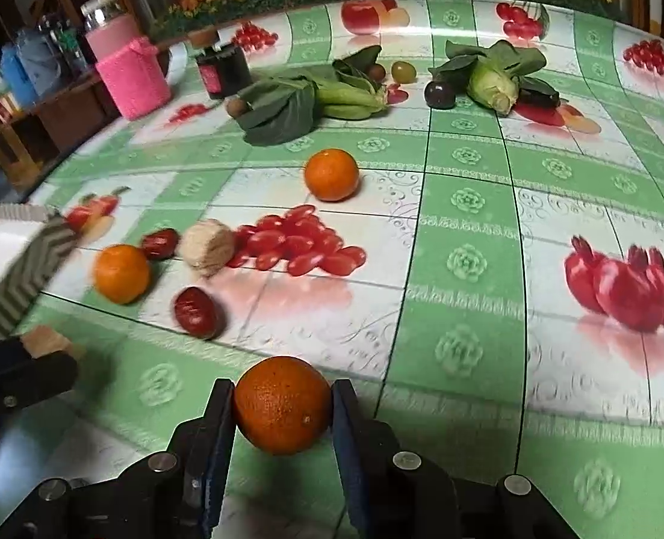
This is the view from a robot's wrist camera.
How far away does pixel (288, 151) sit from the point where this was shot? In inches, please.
10.8 inches
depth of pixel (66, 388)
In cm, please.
12.8 centimeters
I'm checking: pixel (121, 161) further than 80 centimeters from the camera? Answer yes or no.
no
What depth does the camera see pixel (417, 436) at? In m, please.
0.125 meters
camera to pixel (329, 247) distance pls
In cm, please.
19.6 centimeters
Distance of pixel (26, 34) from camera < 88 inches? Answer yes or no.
yes
